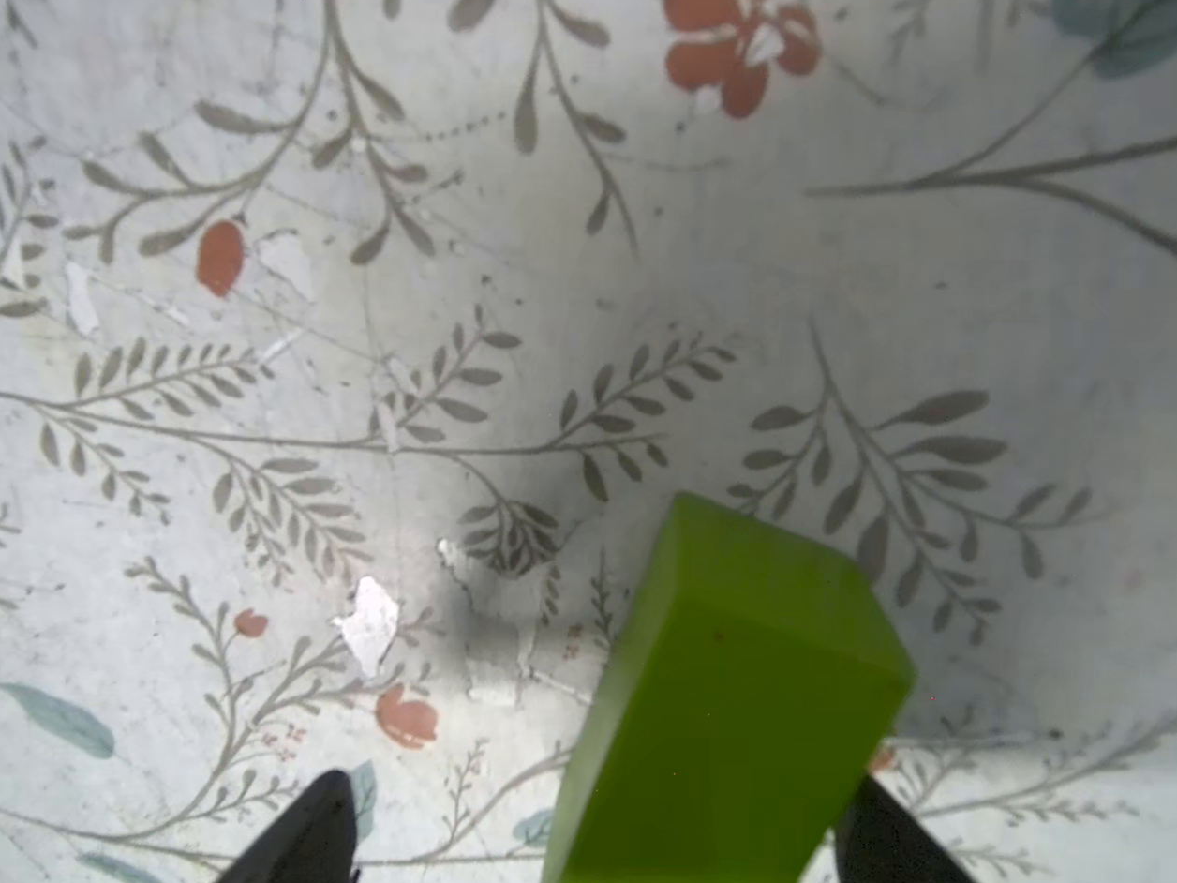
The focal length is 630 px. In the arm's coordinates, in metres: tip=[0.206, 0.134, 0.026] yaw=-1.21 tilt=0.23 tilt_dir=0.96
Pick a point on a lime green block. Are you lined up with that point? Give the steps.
Lime green block: at (711, 754)
Spot straight below the gripper: (589, 806)
Offset right in the picture ≈ 0.016 m
Offset up in the picture ≈ 0.021 m
Picture right, in the arm's axes = (cos(yaw), sin(yaw)) = (cos(-1.21), sin(-1.21)) = (0.353, -0.936)
Picture up, in the arm's axes = (-sin(yaw), cos(yaw)) = (0.936, 0.353)
Move = offset right * picture right + offset up * picture up = 0.016 * (0.353, -0.936) + 0.021 * (0.936, 0.353) = (0.025, -0.008) m
Goal = tip + move = (0.206, 0.134) + (0.025, -0.008) = (0.231, 0.126) m
Distance to move = sqrt(0.025^2 + (-0.008)^2) = 0.026 m
Lined up (within 0.02 m)? 0.026 >= 0.02, so no
